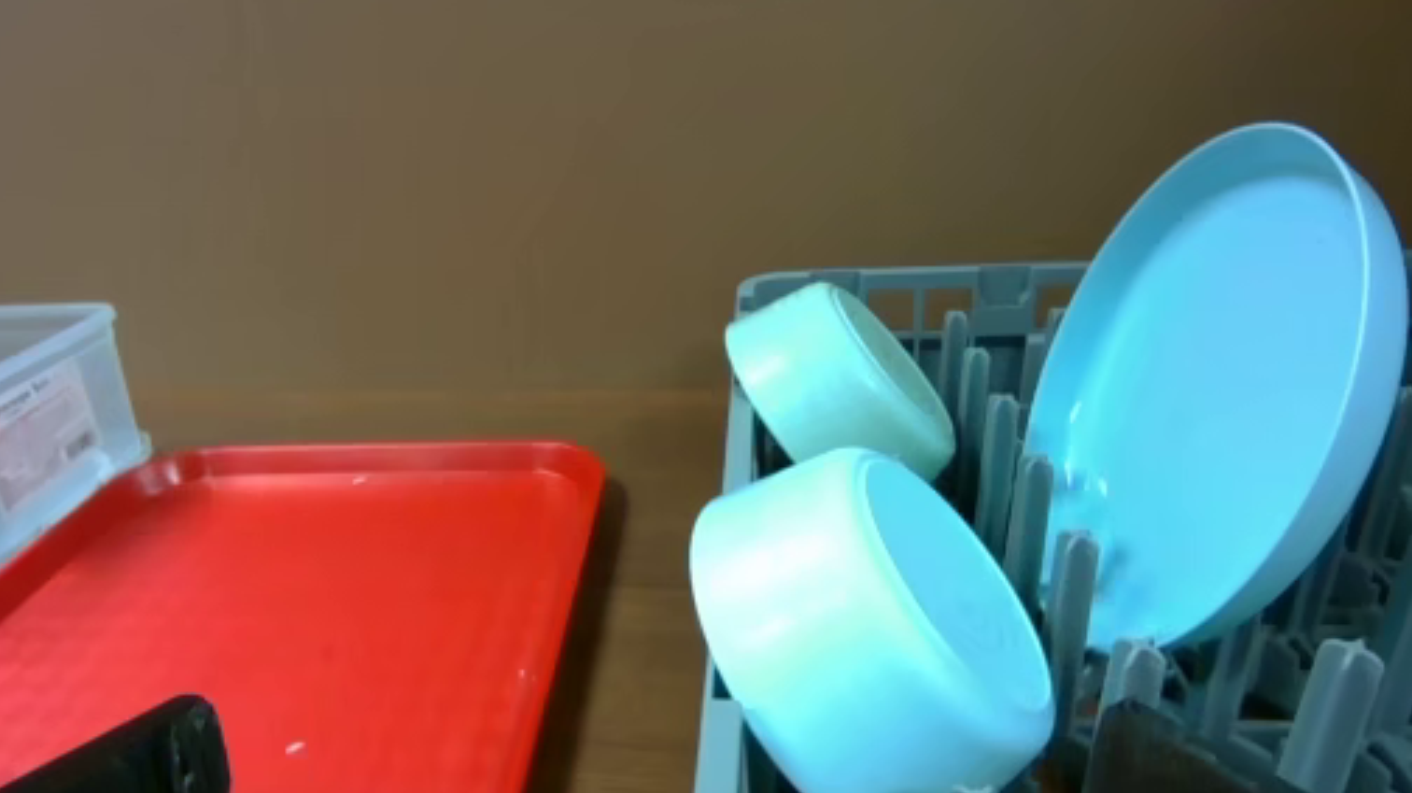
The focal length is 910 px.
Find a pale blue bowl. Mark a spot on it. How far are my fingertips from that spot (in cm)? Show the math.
Where the fingertips would meet: pixel (655, 743), depth ~ 9.5 cm
Pale blue bowl: pixel (1231, 346), depth ~ 31.7 cm
Forward = object depth - fingertip depth = 31.7 - 9.5 = 22.2 cm
Right of the fingertips ~ 20.1 cm
Down from the fingertips ~ -5.7 cm
Straight-line distance = sqrt(forward**2 + right**2 + down**2) = sqrt(22.2**2 + 20.1**2 + (-5.7)**2) = 30.5 cm
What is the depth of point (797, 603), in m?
0.230
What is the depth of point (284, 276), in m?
0.648
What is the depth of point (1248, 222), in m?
0.318
